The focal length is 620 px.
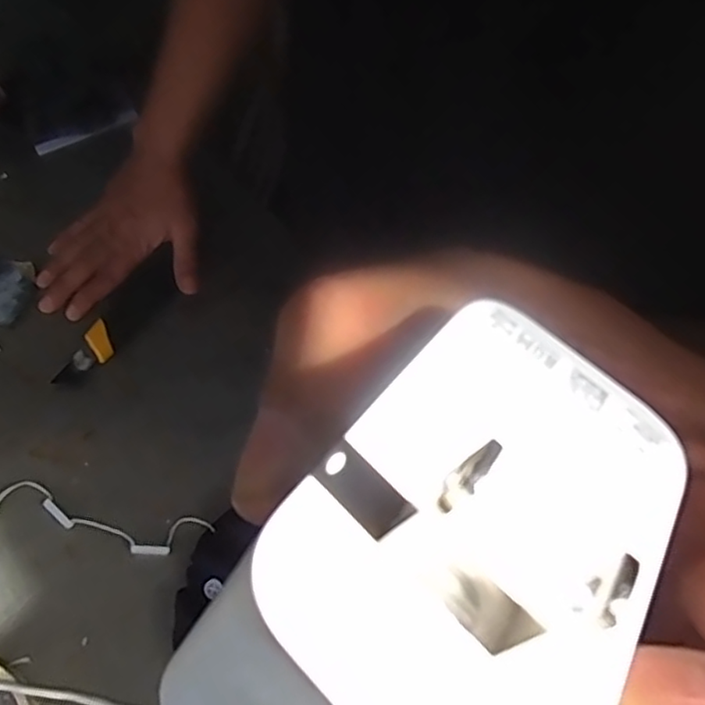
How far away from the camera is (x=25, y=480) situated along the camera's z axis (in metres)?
0.446

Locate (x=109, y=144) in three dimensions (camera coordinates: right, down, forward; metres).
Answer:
(-0.247, -0.209, 0.577)

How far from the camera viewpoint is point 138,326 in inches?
20.51

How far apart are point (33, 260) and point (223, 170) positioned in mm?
189

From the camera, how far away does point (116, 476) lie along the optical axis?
0.465 meters

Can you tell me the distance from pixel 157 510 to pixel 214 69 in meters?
0.330

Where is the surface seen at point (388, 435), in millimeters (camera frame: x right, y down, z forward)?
(3, 8, 69)

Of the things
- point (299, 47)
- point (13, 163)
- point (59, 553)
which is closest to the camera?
point (59, 553)

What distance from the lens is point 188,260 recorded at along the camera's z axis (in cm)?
50.1

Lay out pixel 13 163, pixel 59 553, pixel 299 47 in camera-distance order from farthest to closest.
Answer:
pixel 13 163 → pixel 299 47 → pixel 59 553

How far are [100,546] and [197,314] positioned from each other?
0.636 feet

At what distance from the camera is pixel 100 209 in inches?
20.28

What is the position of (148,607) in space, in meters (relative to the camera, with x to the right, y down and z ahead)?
(-0.140, 0.167, 0.438)

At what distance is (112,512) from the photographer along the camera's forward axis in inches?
17.93

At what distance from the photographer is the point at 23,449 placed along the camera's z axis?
456 mm

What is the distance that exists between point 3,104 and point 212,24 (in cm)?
27.6

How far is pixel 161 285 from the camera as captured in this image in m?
0.528

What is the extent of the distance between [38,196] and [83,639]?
1.234 ft

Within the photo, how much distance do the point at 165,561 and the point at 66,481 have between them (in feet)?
0.308

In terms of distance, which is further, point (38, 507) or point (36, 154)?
point (36, 154)

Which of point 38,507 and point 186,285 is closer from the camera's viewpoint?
point 38,507

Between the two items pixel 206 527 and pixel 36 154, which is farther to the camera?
pixel 36 154

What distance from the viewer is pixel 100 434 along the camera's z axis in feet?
1.551
